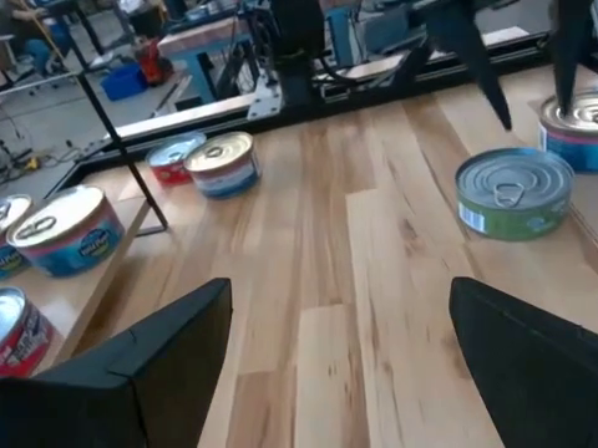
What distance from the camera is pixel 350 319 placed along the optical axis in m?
0.29

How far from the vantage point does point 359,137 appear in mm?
507

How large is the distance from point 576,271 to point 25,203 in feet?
1.54

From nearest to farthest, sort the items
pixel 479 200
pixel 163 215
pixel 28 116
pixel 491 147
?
1. pixel 479 200
2. pixel 491 147
3. pixel 163 215
4. pixel 28 116

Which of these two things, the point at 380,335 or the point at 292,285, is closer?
the point at 380,335

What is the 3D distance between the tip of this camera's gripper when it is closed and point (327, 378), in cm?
17.1

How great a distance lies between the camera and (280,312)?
31.5cm

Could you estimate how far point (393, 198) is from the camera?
391 millimetres

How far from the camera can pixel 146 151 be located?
634 millimetres

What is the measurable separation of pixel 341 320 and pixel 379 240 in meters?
0.09

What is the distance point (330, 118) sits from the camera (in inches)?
22.58

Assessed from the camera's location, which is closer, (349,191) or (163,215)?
(349,191)

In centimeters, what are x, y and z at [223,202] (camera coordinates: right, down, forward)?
(-8.7, -2.5, 47.1)

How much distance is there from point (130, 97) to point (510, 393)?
4.97m

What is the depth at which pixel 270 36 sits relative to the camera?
0.52 m

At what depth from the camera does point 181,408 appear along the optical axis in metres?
0.07

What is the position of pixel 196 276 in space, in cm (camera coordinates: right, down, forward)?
(-9.5, 5.0, 37.9)

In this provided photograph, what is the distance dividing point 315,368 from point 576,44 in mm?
256

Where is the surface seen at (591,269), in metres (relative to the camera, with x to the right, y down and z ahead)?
(0.200, 0.031, 0.268)

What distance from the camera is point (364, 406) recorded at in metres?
0.24

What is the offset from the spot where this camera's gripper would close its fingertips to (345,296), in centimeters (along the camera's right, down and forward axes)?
(2.3, 3.6, 20.1)

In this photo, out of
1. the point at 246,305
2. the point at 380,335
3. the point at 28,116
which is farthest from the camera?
the point at 28,116

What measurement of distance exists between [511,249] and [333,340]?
151 mm

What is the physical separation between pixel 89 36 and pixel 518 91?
5077mm

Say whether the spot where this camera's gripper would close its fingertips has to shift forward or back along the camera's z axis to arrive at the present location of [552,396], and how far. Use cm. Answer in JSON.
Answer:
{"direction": "back", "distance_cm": 4.1}

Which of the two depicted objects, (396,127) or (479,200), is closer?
(479,200)

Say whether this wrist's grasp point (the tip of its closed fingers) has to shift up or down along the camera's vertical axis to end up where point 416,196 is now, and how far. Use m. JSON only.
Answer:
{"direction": "up", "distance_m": 0.047}
